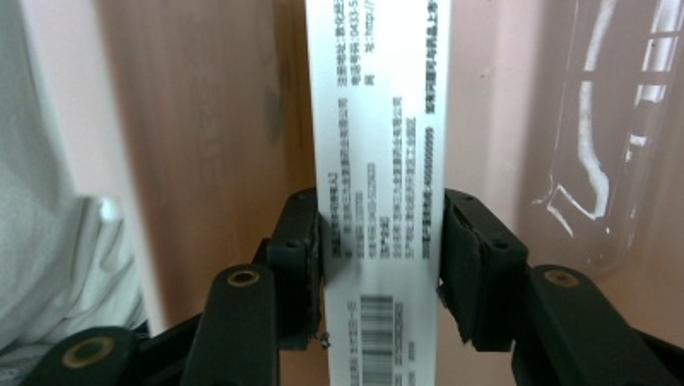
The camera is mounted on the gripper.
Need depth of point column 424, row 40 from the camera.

2.5 inches

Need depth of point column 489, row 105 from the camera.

6.4 inches

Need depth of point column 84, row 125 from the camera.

2.1 inches

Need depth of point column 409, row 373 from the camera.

3.3 inches

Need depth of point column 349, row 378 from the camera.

3.4 inches

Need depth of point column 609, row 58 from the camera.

5.9 inches

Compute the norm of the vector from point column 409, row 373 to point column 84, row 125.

3.1 inches

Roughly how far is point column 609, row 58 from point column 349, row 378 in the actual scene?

6.3 inches

